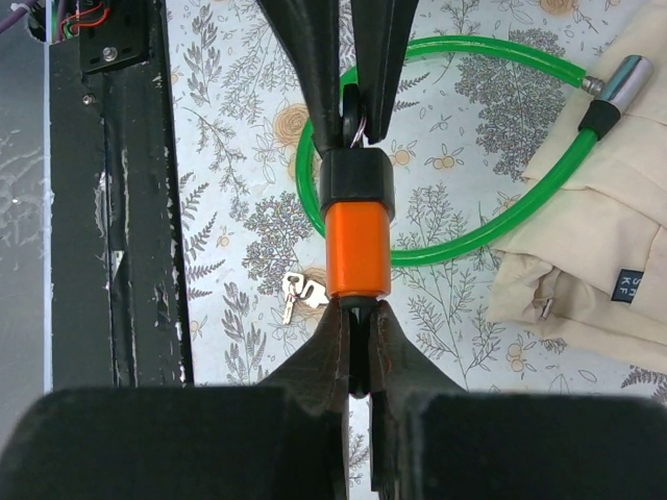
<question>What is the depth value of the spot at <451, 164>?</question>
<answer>Approximately 34.8 centimetres.</answer>
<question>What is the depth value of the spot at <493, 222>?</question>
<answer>Approximately 30.0 centimetres.</answer>
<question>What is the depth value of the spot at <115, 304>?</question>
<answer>Approximately 39.2 centimetres.</answer>
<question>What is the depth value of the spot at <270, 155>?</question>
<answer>Approximately 39.0 centimetres.</answer>
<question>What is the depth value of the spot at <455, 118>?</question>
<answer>Approximately 35.5 centimetres.</answer>
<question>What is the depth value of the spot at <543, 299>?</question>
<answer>Approximately 28.7 centimetres.</answer>
